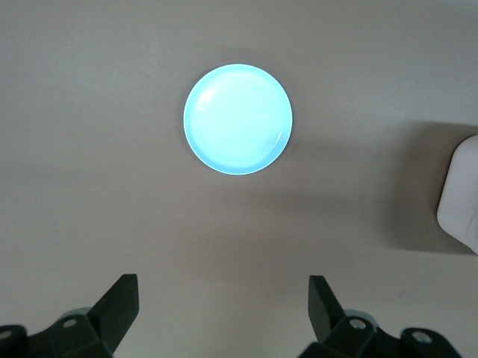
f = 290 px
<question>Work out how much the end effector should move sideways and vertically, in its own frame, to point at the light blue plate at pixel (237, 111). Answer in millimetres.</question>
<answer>right by 4 millimetres, up by 155 millimetres</answer>
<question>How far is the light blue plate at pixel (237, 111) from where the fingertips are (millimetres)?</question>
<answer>384 millimetres</answer>
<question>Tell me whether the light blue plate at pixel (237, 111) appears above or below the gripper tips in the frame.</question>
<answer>above</answer>
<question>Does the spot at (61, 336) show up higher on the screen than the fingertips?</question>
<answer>no</answer>
